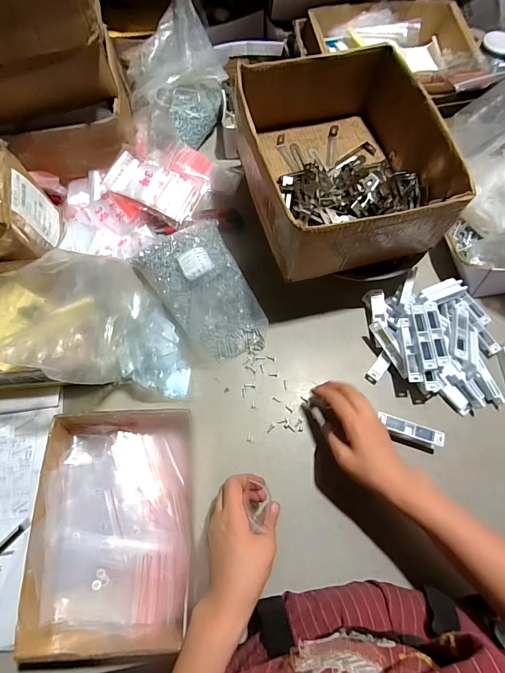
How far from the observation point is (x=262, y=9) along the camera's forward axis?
30.23 inches

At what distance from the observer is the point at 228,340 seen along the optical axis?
57.6 centimetres

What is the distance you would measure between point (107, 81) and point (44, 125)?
0.121 m

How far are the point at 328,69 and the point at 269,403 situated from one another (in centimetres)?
52.4

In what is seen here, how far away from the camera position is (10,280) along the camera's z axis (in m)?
0.566

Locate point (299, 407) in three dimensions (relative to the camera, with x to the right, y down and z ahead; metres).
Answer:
(0.070, 0.105, 0.546)

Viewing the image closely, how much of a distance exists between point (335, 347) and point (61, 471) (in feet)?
1.375

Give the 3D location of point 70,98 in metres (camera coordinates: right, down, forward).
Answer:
(-0.273, -0.358, 0.557)

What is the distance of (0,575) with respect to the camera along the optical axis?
0.448m

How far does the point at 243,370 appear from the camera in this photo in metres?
0.564

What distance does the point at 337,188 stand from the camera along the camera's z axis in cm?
57.5

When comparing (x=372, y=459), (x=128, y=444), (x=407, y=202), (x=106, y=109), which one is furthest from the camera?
(x=106, y=109)

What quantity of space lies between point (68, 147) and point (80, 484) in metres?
0.523

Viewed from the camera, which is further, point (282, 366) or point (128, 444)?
point (282, 366)

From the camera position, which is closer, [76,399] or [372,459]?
[372,459]

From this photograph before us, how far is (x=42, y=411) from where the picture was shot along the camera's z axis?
52.1 centimetres

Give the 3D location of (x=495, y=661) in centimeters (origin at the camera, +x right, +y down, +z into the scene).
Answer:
(14.4, 19.3, 22.0)

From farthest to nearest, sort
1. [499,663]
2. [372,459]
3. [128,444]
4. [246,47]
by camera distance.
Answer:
[246,47] → [128,444] → [372,459] → [499,663]

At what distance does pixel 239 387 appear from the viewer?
0.555 metres

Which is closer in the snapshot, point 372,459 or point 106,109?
point 372,459

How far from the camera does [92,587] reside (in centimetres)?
43.3

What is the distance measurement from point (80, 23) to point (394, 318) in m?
0.591

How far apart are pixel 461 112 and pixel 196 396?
67.0cm
